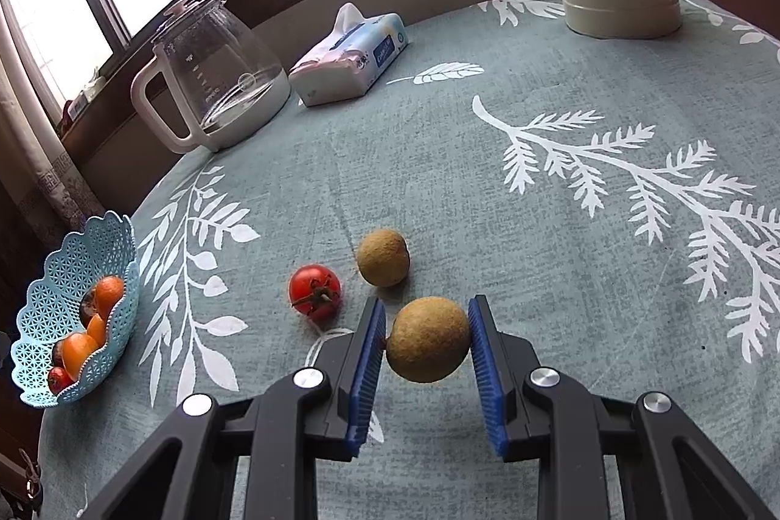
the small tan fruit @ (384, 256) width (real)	25 millimetres
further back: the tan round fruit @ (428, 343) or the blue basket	the blue basket
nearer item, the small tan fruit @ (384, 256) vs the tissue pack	the small tan fruit
